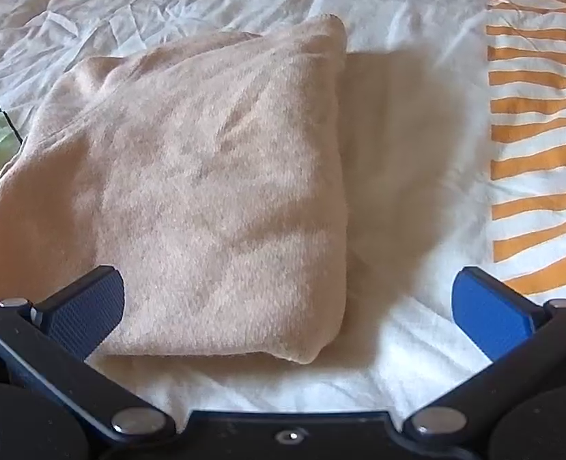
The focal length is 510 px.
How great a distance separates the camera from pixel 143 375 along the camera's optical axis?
0.209 metres

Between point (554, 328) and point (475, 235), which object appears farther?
point (475, 235)

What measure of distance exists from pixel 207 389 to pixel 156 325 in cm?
3.3

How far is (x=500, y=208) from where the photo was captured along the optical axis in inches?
10.00

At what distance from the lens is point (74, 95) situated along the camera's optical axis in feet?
1.009

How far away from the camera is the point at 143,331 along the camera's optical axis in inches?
8.02

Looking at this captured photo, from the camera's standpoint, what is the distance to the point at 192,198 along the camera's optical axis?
0.758 feet

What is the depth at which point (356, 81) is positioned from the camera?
32.5 centimetres

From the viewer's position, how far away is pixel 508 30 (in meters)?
0.342

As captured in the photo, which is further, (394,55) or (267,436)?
(394,55)

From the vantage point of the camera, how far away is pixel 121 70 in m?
0.312

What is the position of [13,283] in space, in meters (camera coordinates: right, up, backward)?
(-0.123, -0.028, -0.210)

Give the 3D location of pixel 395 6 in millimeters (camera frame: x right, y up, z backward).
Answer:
(90, 176, -370)

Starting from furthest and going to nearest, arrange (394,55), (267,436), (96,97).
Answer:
(394,55) > (96,97) > (267,436)

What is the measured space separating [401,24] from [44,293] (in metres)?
0.307

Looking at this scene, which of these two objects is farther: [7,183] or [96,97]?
[96,97]

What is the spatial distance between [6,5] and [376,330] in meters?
0.543

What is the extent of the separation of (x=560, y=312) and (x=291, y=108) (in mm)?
191

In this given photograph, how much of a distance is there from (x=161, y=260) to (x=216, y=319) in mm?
41

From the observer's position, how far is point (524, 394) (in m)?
0.065

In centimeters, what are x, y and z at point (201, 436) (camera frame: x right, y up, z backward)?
(-1.0, -2.6, -6.0)

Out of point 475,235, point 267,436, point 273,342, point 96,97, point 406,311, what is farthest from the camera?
point 96,97

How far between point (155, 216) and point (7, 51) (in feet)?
1.094
